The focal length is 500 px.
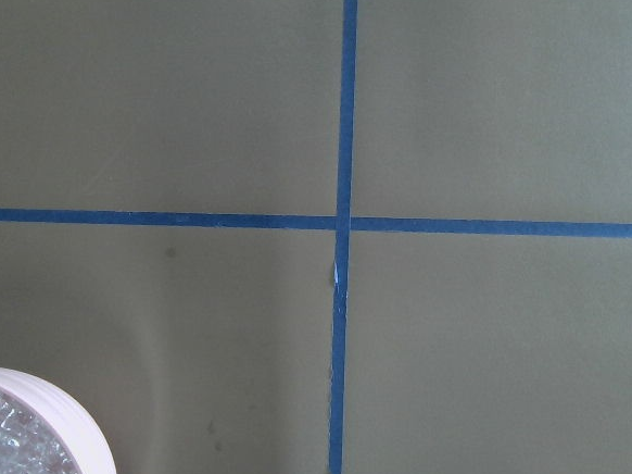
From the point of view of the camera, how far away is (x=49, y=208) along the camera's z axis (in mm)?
385

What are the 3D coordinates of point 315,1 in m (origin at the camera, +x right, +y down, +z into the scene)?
(0.000, -0.176, 0.377)

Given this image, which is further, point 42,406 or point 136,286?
point 136,286

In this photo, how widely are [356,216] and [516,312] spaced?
0.446 ft

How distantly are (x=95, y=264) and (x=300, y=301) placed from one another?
0.161 m

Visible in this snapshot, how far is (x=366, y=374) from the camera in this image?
37.3 cm

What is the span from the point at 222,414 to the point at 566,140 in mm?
325

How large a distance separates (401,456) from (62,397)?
241 millimetres

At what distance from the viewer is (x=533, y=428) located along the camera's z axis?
36.8 centimetres

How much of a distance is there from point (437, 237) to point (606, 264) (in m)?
0.123

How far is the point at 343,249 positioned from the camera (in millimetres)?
375

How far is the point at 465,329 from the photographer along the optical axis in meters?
0.371

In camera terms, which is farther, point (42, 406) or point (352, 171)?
point (352, 171)

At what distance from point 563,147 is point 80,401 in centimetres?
40.9

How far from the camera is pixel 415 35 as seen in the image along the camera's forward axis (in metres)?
0.374

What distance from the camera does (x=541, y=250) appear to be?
369 mm

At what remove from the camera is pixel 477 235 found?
37.1cm

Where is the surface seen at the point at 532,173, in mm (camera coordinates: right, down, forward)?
(158, -46, 370)

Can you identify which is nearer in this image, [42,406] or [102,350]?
[42,406]

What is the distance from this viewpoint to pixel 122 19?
38.4 centimetres

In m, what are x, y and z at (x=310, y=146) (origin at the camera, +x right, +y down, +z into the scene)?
(-0.005, -0.068, 0.377)
